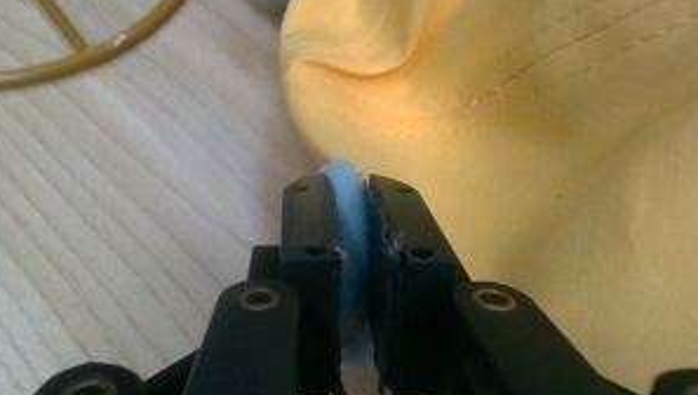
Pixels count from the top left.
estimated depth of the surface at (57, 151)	0.150 metres
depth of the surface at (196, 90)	0.175 metres
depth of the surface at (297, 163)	0.173 metres
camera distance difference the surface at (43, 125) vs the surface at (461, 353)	0.082 metres
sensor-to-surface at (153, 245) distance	0.146 metres
